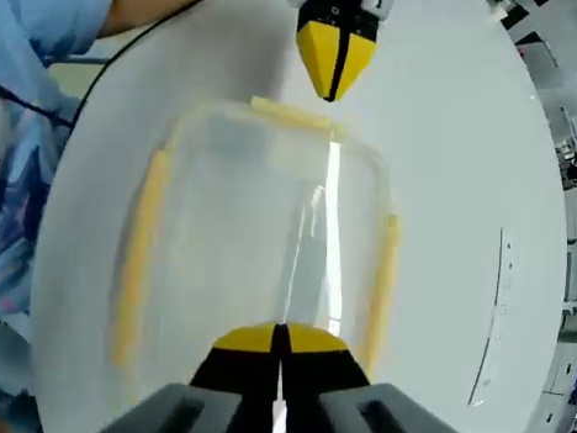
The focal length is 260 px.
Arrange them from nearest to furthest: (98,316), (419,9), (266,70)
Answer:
1. (98,316)
2. (266,70)
3. (419,9)

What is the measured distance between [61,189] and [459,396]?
1.806 feet

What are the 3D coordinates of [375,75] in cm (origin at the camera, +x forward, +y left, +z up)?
(28.1, -11.1, 17.6)

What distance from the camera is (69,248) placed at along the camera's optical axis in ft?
0.526

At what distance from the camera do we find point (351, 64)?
0.138 m

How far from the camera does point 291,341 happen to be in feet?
0.300

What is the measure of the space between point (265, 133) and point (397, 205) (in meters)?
0.151

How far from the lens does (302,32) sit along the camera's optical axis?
4.92 inches

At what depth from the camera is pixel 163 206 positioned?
191 millimetres

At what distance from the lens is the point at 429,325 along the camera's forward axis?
0.247 metres

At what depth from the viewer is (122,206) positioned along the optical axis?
0.180 metres

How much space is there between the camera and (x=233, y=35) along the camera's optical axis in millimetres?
233

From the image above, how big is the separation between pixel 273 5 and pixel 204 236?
11.93 inches

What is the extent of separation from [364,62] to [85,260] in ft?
0.839

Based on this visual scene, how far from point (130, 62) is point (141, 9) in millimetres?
73

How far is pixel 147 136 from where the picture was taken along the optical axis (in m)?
0.194

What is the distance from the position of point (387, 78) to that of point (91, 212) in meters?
0.362

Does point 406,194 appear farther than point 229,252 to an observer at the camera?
Yes

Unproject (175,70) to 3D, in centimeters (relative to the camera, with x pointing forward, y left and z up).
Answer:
(20.9, 11.0, 14.3)

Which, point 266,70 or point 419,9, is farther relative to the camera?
point 419,9

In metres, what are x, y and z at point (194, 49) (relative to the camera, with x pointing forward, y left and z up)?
(0.218, 0.097, 0.174)

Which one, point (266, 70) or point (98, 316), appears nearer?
point (98, 316)

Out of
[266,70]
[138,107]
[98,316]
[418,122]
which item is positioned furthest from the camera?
[418,122]
